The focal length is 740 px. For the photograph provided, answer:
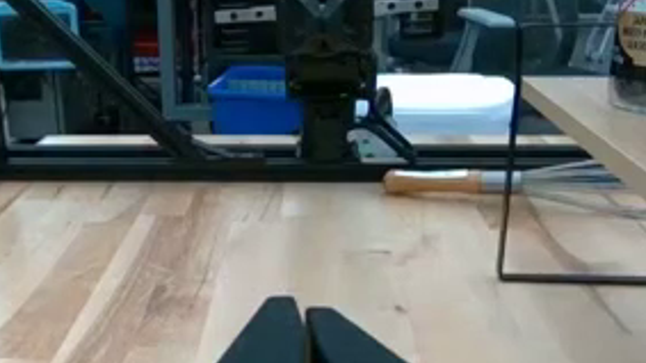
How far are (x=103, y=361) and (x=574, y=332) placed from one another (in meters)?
0.29

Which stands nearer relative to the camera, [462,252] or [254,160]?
[462,252]

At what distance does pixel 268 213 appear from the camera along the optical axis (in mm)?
672

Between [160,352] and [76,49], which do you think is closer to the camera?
[160,352]

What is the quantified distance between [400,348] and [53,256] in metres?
0.29

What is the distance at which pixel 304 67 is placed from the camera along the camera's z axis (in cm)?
71.1

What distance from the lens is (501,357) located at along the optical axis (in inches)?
17.96

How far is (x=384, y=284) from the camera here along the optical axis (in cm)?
54.2

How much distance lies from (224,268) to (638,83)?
308mm

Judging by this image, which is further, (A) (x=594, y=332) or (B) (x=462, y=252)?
(B) (x=462, y=252)

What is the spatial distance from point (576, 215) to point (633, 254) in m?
0.08

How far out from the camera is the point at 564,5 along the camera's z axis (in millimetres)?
3772

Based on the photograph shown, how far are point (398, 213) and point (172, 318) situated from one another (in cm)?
26.2

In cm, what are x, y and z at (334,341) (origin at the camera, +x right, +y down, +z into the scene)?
(0.1, 2.0, 9.1)

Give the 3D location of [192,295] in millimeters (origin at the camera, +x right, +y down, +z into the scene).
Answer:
(-93, 81, 518)

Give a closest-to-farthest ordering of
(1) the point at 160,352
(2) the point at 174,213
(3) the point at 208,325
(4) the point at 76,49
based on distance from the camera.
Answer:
(1) the point at 160,352
(3) the point at 208,325
(2) the point at 174,213
(4) the point at 76,49

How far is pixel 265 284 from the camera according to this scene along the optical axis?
1.761ft

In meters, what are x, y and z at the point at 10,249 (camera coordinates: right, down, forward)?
(-0.258, 0.056, 0.584)

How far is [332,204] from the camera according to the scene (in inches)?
27.58

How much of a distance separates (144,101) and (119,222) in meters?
0.15

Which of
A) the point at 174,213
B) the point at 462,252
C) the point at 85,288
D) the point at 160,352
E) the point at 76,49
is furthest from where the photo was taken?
the point at 76,49

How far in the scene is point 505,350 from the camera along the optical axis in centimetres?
46.2

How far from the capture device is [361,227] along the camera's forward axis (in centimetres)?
64.6
